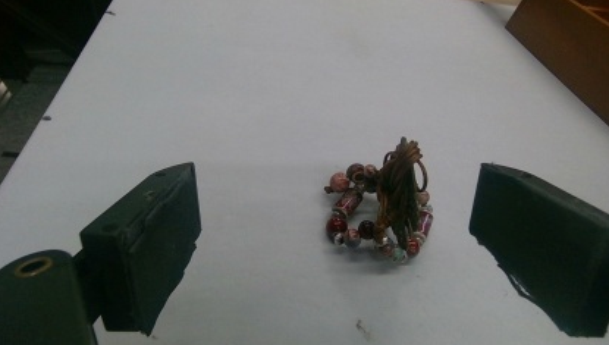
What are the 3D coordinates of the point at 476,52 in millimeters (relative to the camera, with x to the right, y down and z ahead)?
(169, -119, 313)

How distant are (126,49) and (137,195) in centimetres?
20.1

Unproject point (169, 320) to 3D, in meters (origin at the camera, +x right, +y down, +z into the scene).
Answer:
(-0.051, 0.056, 0.118)

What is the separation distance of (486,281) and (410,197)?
6.0 centimetres

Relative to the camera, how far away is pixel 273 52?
0.835 feet

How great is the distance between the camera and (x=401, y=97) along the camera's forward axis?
0.241 meters

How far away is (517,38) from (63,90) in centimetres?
41.9

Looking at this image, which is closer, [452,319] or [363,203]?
[452,319]

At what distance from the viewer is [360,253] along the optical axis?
149 mm

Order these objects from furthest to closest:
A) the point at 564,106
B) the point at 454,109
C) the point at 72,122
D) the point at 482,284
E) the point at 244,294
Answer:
the point at 564,106 > the point at 454,109 > the point at 72,122 > the point at 482,284 > the point at 244,294

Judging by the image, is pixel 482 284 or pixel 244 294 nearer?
pixel 244 294

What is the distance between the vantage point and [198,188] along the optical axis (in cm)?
15.9

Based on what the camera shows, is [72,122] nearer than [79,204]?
No

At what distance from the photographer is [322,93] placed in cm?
22.7

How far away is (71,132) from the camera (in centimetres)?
16.9

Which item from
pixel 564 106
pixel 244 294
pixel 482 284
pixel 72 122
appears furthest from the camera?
pixel 564 106

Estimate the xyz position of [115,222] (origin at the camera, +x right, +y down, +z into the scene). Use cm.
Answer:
(-3.7, 1.0, 6.2)

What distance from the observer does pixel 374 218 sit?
16.4 centimetres

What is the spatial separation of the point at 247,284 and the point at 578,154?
248 mm

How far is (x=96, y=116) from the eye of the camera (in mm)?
180

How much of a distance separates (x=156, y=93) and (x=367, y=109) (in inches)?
5.52

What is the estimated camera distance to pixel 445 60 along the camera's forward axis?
11.46 inches

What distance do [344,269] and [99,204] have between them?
0.115 m
